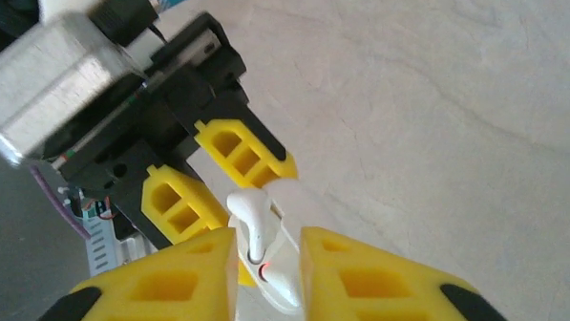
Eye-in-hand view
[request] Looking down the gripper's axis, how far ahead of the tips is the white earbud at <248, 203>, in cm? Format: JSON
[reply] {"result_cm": 3.7}
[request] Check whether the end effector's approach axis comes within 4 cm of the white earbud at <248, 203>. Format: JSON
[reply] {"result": true}
